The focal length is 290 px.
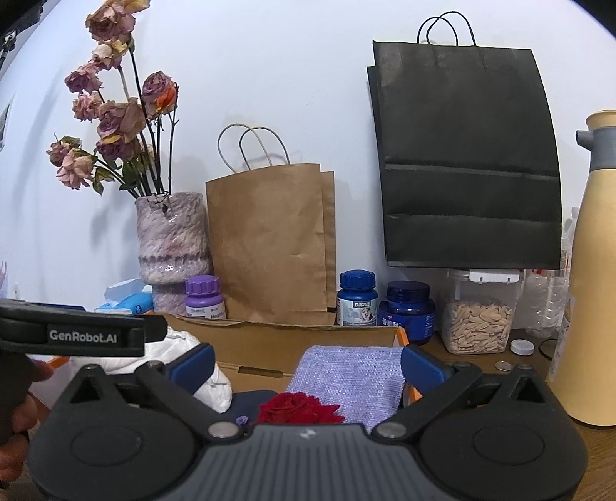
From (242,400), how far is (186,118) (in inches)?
20.82

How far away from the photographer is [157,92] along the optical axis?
28.5cm

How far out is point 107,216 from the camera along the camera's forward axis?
0.581m

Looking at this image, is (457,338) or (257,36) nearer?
(457,338)

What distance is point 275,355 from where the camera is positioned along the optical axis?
1.071 feet

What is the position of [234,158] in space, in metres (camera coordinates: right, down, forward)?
(-0.134, -0.214, 0.472)

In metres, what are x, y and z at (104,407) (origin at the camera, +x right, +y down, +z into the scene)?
(-0.051, 0.032, 0.052)

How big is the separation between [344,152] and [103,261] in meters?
0.648

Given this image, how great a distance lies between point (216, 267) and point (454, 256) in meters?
0.365

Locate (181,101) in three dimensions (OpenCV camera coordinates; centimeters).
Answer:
(-26.4, -36.6, 46.9)

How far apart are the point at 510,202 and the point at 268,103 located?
416 millimetres

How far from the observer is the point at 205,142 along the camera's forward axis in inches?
18.81

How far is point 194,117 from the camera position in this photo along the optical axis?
471mm

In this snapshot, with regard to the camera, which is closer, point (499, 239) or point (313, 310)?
point (499, 239)

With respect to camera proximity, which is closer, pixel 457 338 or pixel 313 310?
pixel 457 338

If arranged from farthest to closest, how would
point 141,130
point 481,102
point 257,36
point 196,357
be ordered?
point 257,36
point 141,130
point 481,102
point 196,357

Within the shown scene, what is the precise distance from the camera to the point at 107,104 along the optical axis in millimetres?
281

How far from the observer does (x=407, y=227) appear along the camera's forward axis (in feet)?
1.064

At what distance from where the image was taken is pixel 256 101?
440 millimetres

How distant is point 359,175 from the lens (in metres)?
0.433

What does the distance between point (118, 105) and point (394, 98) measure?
1.244 ft

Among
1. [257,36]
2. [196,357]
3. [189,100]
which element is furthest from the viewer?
[189,100]

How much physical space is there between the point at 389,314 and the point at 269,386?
0.643ft
